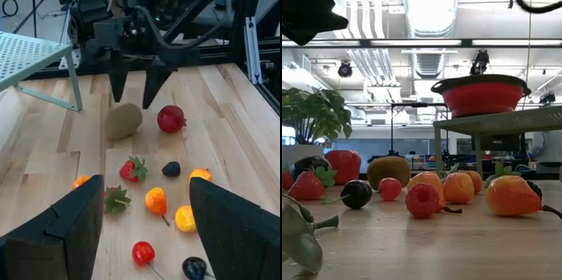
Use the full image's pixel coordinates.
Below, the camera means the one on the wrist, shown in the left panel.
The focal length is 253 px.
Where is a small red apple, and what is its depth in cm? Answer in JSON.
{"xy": [171, 119], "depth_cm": 42.3}
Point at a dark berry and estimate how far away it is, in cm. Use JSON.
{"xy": [171, 168], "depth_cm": 36.5}
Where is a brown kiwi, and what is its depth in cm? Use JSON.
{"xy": [124, 120], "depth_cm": 45.2}
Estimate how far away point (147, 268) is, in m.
0.278
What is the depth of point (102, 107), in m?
0.529
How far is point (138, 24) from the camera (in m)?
0.340
